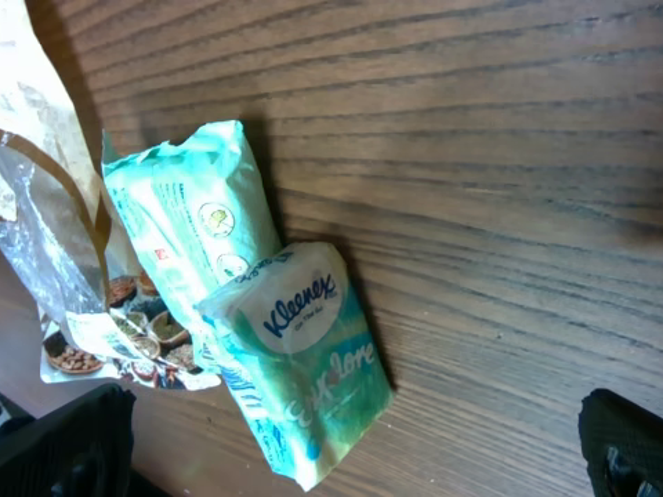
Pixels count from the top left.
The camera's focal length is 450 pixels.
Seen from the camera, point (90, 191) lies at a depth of 225 mm.
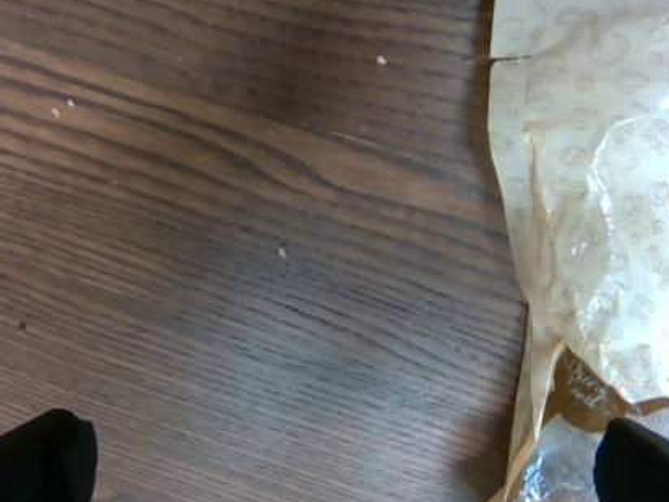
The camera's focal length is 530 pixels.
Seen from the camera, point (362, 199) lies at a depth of 154 mm.
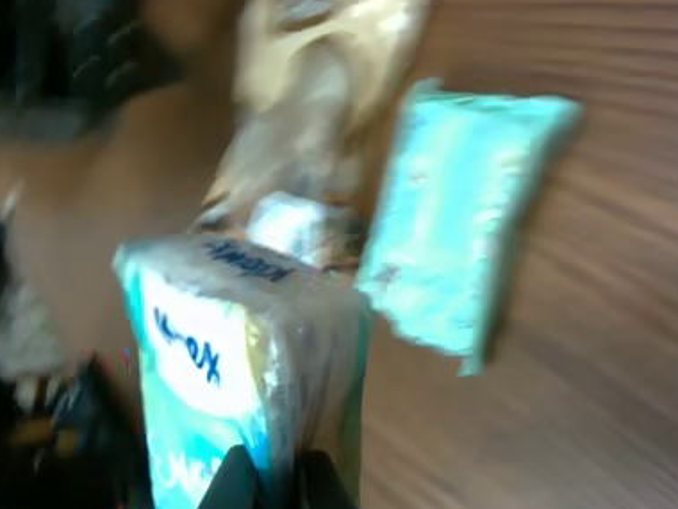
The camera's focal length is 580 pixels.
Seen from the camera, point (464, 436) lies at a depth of 288 mm.
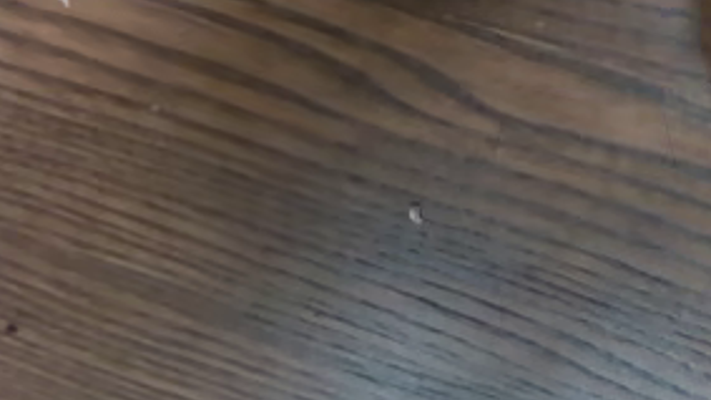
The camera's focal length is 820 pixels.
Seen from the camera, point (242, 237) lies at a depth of 181 mm.
